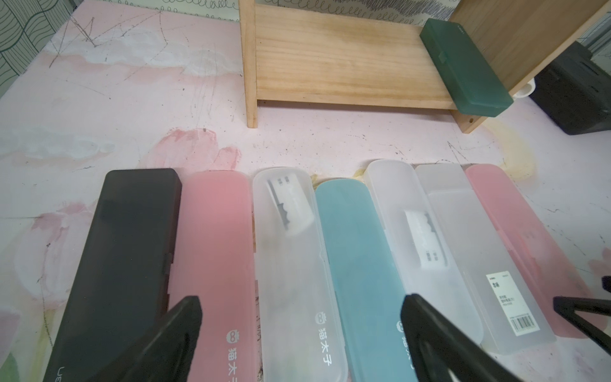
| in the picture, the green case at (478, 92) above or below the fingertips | Above. |
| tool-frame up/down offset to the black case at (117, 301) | 3.0 inches down. |
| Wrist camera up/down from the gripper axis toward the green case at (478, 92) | Up. |
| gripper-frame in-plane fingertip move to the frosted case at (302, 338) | 0.0 inches to the right, 4.5 inches down. |
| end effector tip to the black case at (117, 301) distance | 7.2 inches. |
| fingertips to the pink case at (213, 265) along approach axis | 3.6 inches. |
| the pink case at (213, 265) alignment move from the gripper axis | 3.4 inches to the left, 2.8 inches down. |
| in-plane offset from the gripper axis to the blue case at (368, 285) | 2.8 inches to the right, 4.1 inches down. |
